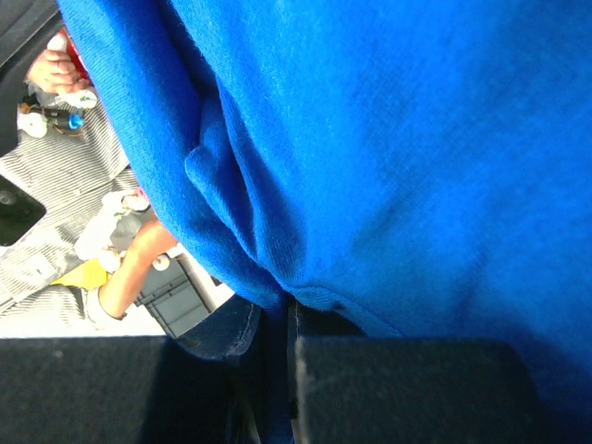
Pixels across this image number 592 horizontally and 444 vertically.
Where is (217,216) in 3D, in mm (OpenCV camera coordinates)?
(-22, -1, 105)

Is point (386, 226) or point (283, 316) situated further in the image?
point (283, 316)

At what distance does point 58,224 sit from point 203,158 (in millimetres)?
1064

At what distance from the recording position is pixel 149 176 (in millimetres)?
100

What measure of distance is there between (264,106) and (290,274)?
0.043 metres

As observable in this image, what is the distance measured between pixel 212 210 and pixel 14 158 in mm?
1059

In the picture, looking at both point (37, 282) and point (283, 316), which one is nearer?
point (283, 316)

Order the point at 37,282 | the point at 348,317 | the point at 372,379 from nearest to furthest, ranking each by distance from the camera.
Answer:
the point at 372,379 < the point at 348,317 < the point at 37,282

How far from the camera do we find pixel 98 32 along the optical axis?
0.091 metres

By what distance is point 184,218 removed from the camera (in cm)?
10.2

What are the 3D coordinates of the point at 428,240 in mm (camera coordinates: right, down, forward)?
(29, 4, 81)

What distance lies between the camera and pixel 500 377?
32 millimetres

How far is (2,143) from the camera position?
0.188 m

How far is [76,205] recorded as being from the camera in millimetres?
998

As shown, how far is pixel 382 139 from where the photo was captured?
74 millimetres

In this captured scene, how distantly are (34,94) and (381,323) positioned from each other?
1.086 metres

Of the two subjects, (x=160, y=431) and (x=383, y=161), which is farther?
(x=383, y=161)

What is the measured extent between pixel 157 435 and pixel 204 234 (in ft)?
0.224

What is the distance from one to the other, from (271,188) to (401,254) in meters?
0.036

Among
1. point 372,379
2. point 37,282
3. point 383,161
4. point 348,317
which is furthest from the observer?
point 37,282

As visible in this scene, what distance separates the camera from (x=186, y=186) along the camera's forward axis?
0.331 ft

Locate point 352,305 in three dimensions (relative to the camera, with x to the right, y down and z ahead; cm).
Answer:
(1.4, 2.2, 9.5)

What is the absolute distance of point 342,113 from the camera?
0.244 feet
